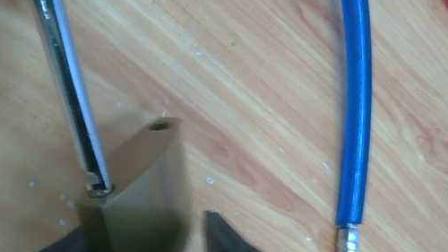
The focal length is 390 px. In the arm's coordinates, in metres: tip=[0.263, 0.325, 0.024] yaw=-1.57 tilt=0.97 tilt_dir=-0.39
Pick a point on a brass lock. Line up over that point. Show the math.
Brass lock: pixel (133, 202)
Going straight down, the gripper lands at: (158, 219)
Error right in the image ~ -0.024 m
Error up in the image ~ 0.010 m
Image right, in the arm's axes = (cos(yaw), sin(yaw)) = (cos(-1.57), sin(-1.57)) = (0.001, -1.000)
Image up, in the arm's axes = (-sin(yaw), cos(yaw)) = (1.000, 0.001)
Move = error right * image right + error up * image up = -0.024 * (0.001, -1.000) + 0.010 * (1.000, 0.001) = (0.010, 0.024) m
New position = tip + move = (0.263, 0.325) + (0.010, 0.024) = (0.273, 0.349) m
Length of the move = sqrt(0.010**2 + 0.024**2) = 0.026 m
Lined up before moving (within 0.02 m)? 0.026 >= 0.02, so no
